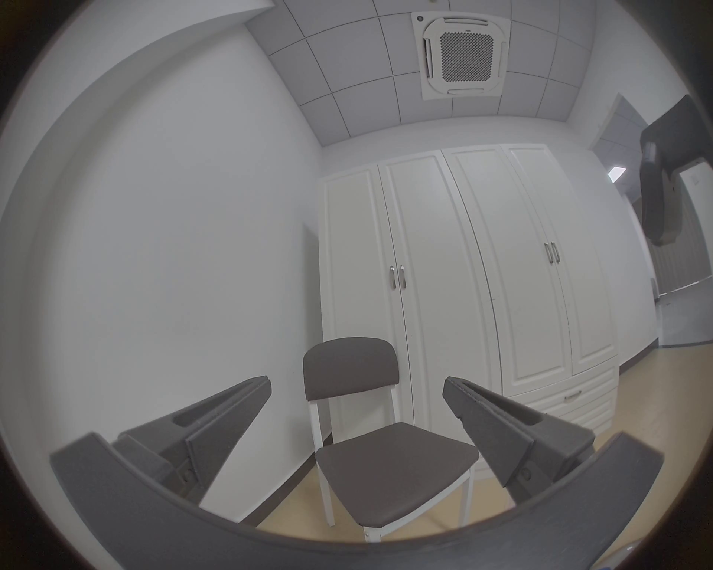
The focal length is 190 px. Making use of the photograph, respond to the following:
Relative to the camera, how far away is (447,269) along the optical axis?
2.682ft

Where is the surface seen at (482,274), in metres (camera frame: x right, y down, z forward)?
(0.567, -0.054, 0.767)

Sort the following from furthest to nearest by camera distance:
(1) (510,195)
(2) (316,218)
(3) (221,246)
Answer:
(2) (316,218) → (1) (510,195) → (3) (221,246)

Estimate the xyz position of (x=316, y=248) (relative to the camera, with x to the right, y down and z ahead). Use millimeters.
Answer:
(-322, -306, 1513)

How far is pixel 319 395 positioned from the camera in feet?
1.900

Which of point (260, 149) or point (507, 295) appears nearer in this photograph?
point (507, 295)

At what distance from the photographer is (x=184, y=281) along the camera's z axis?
0.498m

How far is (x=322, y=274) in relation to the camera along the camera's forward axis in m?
0.970

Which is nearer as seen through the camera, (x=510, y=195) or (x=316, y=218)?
(x=510, y=195)

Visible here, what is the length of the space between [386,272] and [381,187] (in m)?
0.500

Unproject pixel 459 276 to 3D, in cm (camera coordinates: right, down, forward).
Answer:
(46.0, -4.2, 79.7)

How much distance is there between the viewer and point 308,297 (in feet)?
4.213

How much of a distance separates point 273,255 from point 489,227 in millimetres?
1113

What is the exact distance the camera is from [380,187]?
1000 mm

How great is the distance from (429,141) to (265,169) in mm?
1640

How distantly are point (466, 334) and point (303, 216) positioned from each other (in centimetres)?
131.0

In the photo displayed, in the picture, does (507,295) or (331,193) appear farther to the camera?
(331,193)

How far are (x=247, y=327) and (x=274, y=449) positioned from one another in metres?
0.588

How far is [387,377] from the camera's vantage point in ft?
2.359

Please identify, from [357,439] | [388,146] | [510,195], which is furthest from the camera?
[388,146]

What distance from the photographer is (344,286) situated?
3.090 ft

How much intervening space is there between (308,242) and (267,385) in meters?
1.402

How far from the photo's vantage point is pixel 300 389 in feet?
3.239
